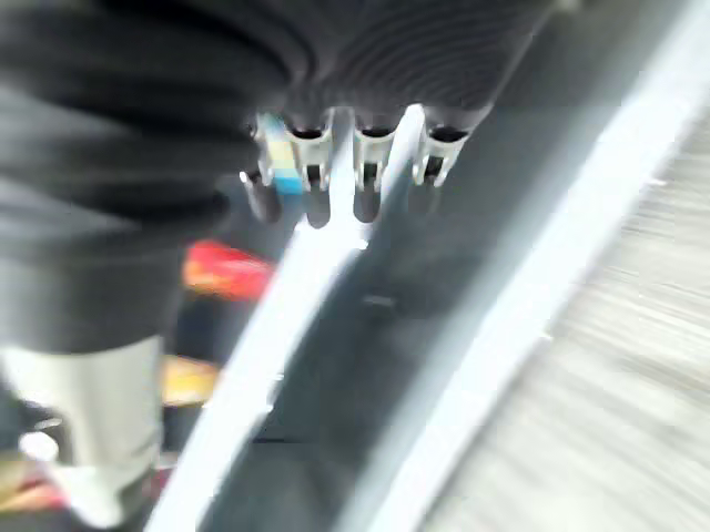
The spot at pixel <515, 476> — depth? Tell me briefly.
Estimated at 57.0 centimeters.
how far behind the spot at pixel <422, 206>, depth-wise, is the spot at pixel <676, 395>? Tell me briefly.
The spot at pixel <676, 395> is 28.2 centimeters farther back.
What's the depth to the spot at pixel <316, 161>? Tell me briefly.
Maybe 15.0 centimeters.
Do you think the spot at pixel <212, 166> or the spot at pixel <312, 113> is closer to the camera? Tell me briefly.
That's the spot at pixel <212, 166>.
The spot at pixel <422, 206> from the spot at pixel <676, 395>, distance? Tell me briefly.
About 52.3 centimeters apart.
